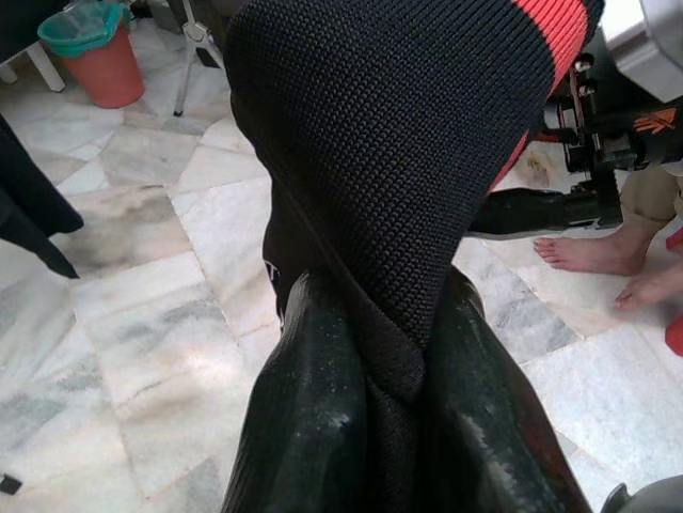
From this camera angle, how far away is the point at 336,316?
66 millimetres

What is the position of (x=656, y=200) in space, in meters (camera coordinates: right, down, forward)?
(0.605, -0.107, 0.833)

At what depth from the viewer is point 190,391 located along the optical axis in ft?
2.839

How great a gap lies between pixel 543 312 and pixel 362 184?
101.9 centimetres

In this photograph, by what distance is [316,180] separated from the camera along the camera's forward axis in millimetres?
66

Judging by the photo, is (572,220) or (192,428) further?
(192,428)

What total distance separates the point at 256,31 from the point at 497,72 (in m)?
0.038

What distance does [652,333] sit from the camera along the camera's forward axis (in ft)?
3.037

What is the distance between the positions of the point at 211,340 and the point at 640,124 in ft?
2.970

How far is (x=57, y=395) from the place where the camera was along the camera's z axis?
874 millimetres

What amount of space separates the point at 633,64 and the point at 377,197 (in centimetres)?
11.8

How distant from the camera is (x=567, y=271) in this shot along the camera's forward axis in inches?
40.54

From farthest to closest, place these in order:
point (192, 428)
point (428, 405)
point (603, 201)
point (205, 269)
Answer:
point (205, 269)
point (192, 428)
point (603, 201)
point (428, 405)

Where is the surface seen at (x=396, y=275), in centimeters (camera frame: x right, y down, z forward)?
(0.7, 0.3, 6.1)

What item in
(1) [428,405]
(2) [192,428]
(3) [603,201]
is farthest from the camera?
(2) [192,428]

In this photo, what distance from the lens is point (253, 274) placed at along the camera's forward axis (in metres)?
1.025

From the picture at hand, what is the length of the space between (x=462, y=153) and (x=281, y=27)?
0.033 m

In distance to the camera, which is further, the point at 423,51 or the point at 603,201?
the point at 603,201

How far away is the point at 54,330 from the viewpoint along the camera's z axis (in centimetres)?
96.2

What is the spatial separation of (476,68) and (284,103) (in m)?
0.029

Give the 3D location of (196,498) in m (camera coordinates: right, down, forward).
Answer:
(-0.267, 0.433, 0.759)

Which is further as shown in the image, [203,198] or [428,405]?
[203,198]

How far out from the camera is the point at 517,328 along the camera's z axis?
0.948 metres
